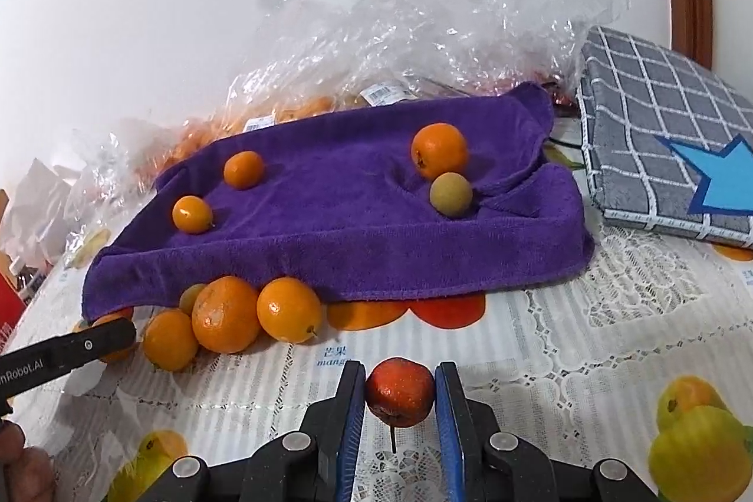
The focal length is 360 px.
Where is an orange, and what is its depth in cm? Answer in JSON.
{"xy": [223, 308], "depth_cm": 16.5}
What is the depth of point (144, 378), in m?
0.174
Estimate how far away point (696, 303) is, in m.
0.144
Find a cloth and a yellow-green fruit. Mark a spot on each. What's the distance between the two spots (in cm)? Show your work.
Cloth: at (341, 215), depth ≈ 24.7 cm
Yellow-green fruit: at (450, 193), depth ≈ 21.3 cm
Gap across the image ≈ 7.1 cm
Depth gap = 24.7 - 21.3 = 3.4 cm
Total distance = sqrt(gap across the image^2 + depth gap^2) = sqrt(7.1^2 + 3.4^2) = 7.9 cm
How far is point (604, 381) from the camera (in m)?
0.132
